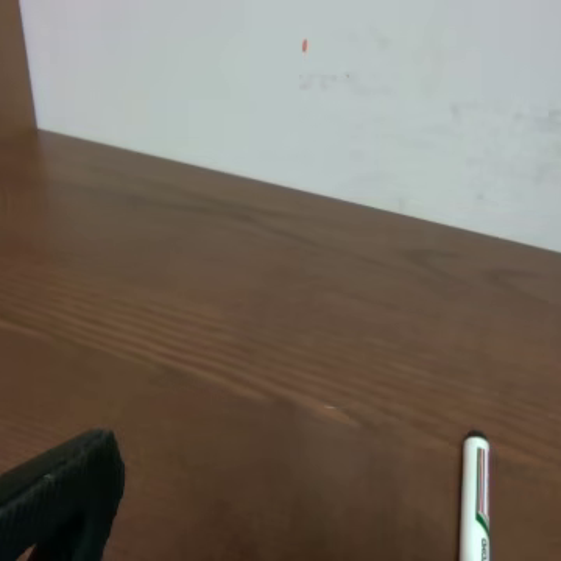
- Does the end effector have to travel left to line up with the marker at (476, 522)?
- No
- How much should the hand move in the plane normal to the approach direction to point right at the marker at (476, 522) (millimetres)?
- You'd move 65 millimetres to the right and 155 millimetres down.
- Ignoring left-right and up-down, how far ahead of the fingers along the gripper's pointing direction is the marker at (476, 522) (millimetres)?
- 109 millimetres or so.
